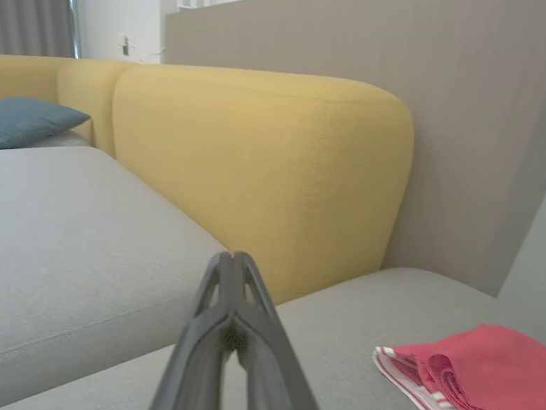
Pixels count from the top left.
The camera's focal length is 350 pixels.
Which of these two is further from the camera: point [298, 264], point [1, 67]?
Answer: point [1, 67]
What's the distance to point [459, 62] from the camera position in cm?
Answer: 69.6
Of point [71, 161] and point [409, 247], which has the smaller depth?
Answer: point [409, 247]
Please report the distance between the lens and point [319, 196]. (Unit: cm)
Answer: 60.6
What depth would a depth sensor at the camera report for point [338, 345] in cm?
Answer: 43.0
